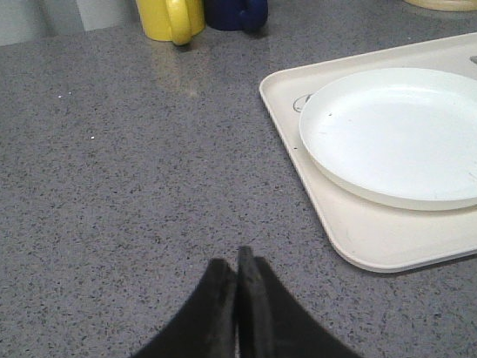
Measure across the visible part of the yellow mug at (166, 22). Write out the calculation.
Actual size ~ 8.2 cm
Edges: (142, 22), (204, 22)
Size in pixels = 204 - 142 = 62 px
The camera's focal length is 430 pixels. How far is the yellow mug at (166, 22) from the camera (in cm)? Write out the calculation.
Depth = focal length * actual size / size in pixels = 430 * 8.2 / 62 = 56.9 cm
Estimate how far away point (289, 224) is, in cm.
31.6
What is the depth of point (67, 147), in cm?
41.7
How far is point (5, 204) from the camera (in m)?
0.365
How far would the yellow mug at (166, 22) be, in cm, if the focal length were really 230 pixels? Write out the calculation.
Depth = focal length * actual size / size in pixels = 230 * 8.2 / 62 = 30.4 cm
